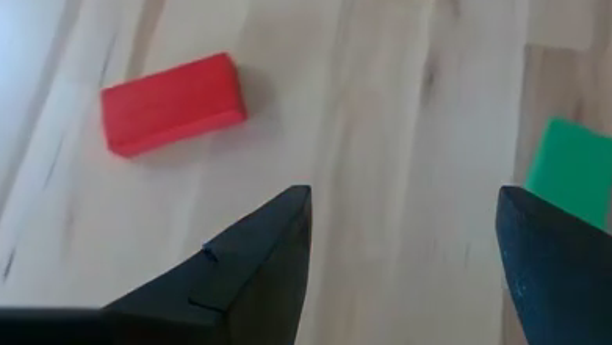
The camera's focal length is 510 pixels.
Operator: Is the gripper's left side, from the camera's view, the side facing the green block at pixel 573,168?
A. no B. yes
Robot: A.
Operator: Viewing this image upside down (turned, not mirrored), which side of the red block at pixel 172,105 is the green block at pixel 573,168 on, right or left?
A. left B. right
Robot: A.
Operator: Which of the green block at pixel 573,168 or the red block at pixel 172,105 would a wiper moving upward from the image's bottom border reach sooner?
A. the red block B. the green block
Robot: B.
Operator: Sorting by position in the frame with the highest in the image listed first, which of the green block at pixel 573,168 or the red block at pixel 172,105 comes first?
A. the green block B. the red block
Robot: B.
